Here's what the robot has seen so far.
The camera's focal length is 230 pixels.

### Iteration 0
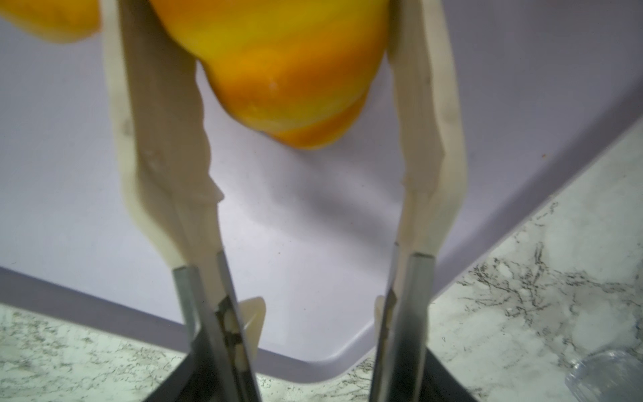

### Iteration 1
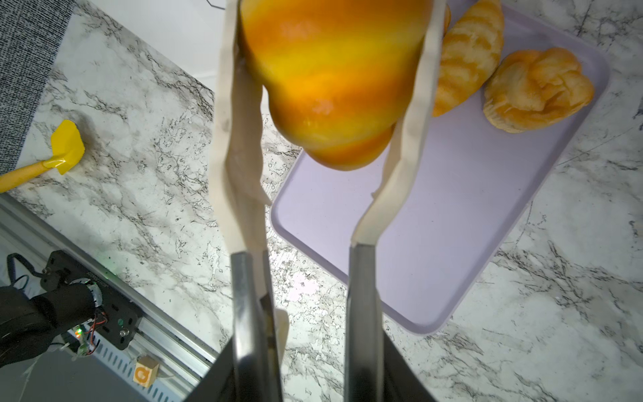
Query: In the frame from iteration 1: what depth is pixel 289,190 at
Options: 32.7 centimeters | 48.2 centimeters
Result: 32.7 centimeters
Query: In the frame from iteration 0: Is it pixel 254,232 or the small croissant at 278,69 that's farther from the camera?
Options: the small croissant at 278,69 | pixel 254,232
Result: pixel 254,232
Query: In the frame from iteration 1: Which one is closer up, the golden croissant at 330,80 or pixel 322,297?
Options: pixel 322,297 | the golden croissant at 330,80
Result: the golden croissant at 330,80
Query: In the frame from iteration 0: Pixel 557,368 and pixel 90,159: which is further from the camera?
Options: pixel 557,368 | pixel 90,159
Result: pixel 557,368
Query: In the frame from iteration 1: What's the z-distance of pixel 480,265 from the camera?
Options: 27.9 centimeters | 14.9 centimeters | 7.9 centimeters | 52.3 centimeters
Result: 27.9 centimeters
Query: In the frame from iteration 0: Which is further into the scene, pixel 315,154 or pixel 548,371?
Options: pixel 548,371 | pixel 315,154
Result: pixel 548,371
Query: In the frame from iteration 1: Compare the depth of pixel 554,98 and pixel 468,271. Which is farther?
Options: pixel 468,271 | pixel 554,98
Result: pixel 468,271
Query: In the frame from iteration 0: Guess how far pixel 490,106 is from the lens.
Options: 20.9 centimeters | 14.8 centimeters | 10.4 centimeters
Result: 10.4 centimeters
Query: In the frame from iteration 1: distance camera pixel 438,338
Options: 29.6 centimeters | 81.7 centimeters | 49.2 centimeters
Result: 29.6 centimeters
